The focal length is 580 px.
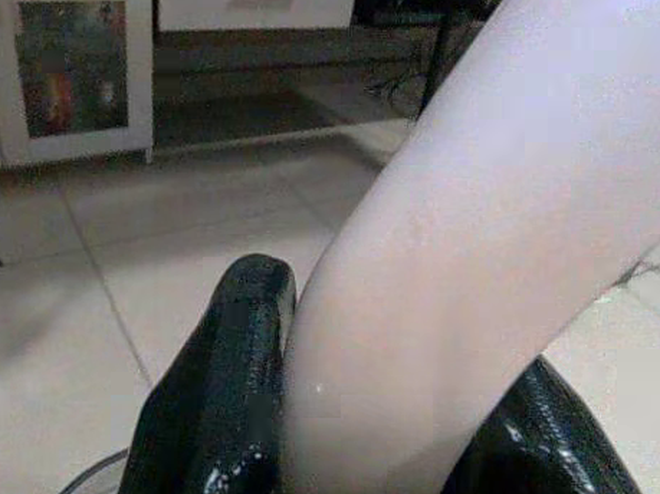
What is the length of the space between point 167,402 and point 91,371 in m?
0.889

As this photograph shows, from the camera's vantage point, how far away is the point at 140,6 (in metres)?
1.149

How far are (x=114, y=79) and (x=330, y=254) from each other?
4.183 feet

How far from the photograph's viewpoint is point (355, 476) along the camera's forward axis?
62 mm

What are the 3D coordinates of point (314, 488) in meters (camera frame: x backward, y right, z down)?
(-0.063, -0.002, 0.026)

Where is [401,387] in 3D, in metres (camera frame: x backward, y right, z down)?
(-0.059, 0.007, 0.014)

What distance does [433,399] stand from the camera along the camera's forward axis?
59 mm

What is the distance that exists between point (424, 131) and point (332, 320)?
2.2 cm

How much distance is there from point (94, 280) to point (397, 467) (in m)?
1.028

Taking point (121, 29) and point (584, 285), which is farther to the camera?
point (121, 29)

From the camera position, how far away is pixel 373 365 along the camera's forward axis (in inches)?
2.33

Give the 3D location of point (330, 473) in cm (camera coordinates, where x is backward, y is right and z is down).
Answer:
(-6.2, 0.0, 2.4)

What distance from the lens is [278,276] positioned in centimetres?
8.2

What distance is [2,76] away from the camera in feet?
3.554

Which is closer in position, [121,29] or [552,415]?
[552,415]

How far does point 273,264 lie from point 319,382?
0.092ft

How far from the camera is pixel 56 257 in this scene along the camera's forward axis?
102.9 cm

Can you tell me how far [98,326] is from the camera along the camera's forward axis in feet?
3.027

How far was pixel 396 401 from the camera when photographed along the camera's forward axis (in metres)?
0.059

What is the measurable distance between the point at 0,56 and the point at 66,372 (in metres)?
0.638
